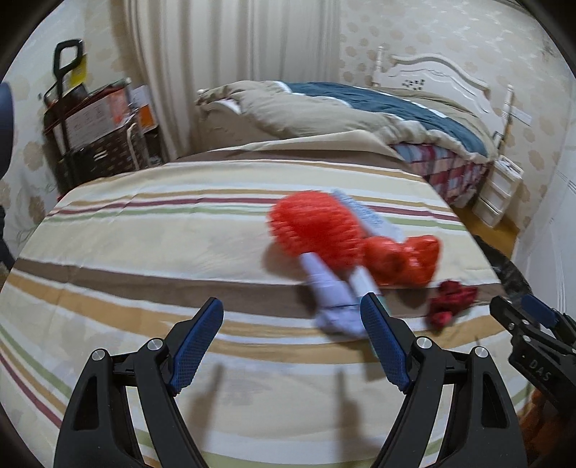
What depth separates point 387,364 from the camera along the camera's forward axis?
2.99 inches

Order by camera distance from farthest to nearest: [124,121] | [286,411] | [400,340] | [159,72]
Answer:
[159,72] → [124,121] → [286,411] → [400,340]

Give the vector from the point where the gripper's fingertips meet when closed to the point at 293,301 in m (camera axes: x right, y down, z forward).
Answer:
(0.004, 0.012, 0.038)

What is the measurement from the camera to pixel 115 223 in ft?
0.753

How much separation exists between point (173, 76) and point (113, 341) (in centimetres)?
188.3

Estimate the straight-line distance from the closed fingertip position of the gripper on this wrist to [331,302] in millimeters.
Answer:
35

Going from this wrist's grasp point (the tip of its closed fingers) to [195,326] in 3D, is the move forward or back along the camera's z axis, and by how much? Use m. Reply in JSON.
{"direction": "back", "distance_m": 0.045}

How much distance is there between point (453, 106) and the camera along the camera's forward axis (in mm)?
1209

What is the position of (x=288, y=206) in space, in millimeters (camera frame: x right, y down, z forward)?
(-1, -29, 176)

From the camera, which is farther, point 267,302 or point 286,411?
point 267,302

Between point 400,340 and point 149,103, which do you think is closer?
point 400,340

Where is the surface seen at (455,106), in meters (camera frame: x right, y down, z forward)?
(1.404, -1.143, 1.190)

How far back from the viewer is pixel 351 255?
16.4cm

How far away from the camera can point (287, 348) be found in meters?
0.141

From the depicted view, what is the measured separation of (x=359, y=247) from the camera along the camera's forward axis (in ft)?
0.542

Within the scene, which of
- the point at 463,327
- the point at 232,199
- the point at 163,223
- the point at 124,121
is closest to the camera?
the point at 463,327

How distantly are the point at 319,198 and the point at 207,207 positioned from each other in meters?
0.145

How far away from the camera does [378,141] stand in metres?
0.349

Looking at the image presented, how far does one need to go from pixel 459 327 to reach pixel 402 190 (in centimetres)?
21.8

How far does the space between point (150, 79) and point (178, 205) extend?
1.679 metres

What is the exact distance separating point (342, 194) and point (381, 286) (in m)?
0.100

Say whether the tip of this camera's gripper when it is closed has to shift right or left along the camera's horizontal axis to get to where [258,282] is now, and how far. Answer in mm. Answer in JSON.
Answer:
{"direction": "left", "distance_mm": 25}

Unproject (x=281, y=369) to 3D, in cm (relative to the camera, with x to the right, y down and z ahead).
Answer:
(-0.5, 8.5, 13.0)

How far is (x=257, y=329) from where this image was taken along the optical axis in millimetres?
150

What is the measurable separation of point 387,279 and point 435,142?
69.6cm

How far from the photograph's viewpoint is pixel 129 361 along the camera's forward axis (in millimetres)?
62

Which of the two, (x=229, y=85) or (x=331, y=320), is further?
(x=229, y=85)
